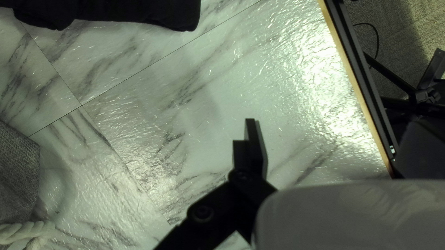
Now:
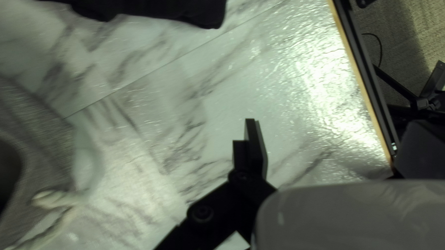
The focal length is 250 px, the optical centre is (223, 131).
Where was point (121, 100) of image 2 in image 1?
[90, 114]
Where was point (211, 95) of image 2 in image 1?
[189, 104]
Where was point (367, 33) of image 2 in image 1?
[363, 23]
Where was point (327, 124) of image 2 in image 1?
[319, 130]
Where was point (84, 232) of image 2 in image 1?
out of view
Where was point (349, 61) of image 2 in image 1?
[341, 59]
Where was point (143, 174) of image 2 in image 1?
[119, 193]
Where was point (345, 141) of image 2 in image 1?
[339, 146]
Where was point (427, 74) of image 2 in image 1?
[425, 63]
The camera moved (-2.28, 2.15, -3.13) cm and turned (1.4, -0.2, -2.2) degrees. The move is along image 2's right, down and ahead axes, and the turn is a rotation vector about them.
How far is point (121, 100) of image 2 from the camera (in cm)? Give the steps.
Match in image 1: (90, 114)
Lens distortion: small
With the camera's turn undone = (90, 114) rotated by (-1.4, 0.2, 2.2) degrees = (92, 115)
Shift in x = 92 - 121 = -29 px
Pixels from centre = 92 - 223 = -131 px
Depth = (focal length * move right - pixels from centre * move ahead) / shift = (250 * (-2.28) - (-131) * (-3.13)) / (-29) = (-570 - 410.03) / (-29) = -980.03 / (-29) = 33.8 cm
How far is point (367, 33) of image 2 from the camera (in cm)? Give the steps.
Match in image 1: (363, 23)
Lens distortion: small
With the camera's turn undone = (363, 23) rotated by (-1.4, 0.2, 2.2) degrees = (367, 35)
Shift in y = 35 - 33 = 2 px, too small to triangulate
Depth: about 128.8 cm
